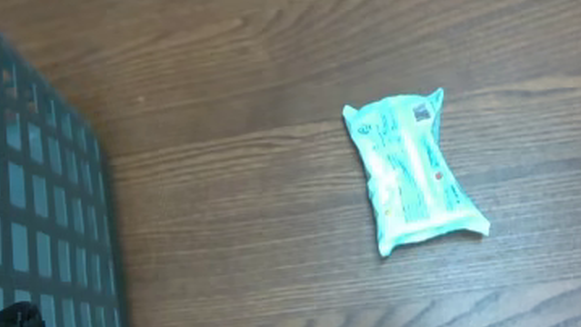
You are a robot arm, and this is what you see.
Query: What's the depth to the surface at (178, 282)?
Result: Approx. 43.7 cm.
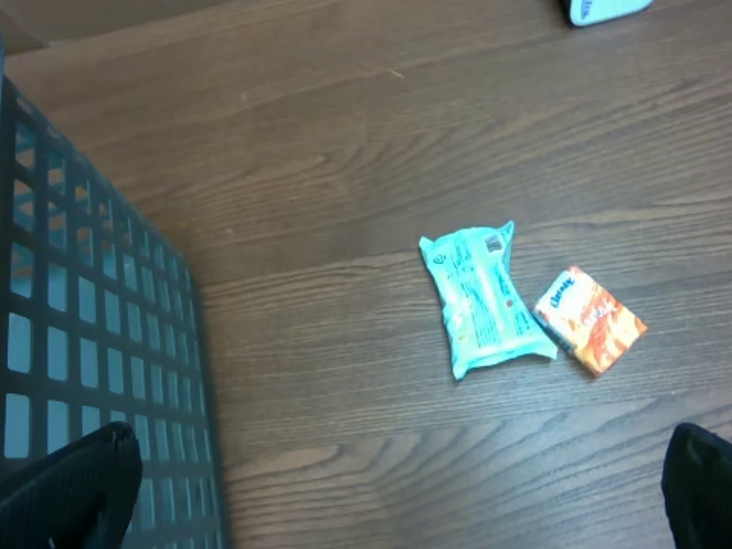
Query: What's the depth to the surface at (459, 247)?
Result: Approx. 42.3 cm.
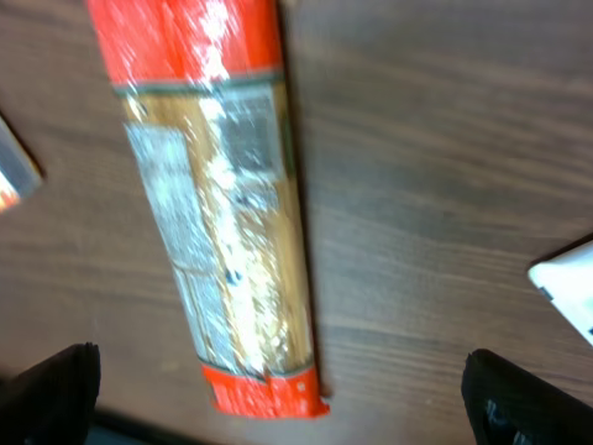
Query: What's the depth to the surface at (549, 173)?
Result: Approx. 19.2 cm.
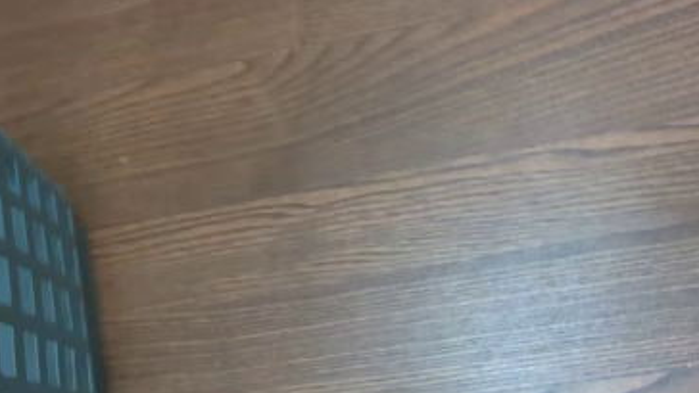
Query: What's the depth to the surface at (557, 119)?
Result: Approx. 44.8 cm.
